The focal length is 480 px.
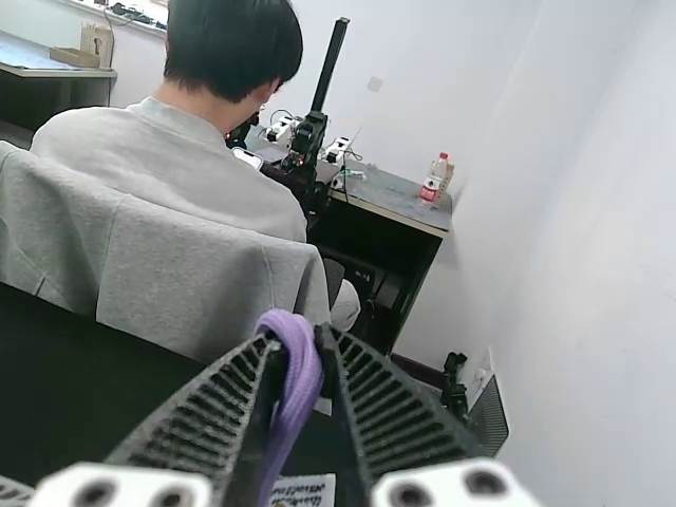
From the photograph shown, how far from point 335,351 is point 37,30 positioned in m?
3.098

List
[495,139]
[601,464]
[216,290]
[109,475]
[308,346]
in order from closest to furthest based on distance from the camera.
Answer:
1. [109,475]
2. [308,346]
3. [216,290]
4. [601,464]
5. [495,139]

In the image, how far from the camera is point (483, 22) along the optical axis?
2.037 m

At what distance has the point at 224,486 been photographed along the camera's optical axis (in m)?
0.079

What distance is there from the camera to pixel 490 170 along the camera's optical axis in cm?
211.2

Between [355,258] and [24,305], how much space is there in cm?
165.1

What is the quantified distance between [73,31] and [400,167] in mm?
1848

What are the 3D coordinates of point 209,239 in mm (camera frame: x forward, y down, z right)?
(628, -12, -160)

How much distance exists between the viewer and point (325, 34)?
214.0 centimetres

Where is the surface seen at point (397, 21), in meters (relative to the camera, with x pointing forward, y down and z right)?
(2.085, -0.988, 0.291)

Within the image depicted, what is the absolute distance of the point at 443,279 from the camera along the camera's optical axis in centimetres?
220.8

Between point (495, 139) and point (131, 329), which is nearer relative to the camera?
point (131, 329)

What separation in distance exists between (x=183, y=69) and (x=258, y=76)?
4.30 inches

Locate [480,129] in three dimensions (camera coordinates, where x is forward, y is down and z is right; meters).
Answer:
(2.183, -0.544, 0.682)

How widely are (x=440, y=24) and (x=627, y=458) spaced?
1.797 m

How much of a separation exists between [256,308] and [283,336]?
55.3 cm

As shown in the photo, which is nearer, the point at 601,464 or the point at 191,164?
the point at 191,164

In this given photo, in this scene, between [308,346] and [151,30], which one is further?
[151,30]

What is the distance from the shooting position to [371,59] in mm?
2156

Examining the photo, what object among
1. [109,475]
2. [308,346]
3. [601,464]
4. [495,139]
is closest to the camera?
[109,475]

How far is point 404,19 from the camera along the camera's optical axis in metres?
2.077

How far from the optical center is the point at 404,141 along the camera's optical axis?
2260 millimetres

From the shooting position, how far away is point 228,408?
9.8cm
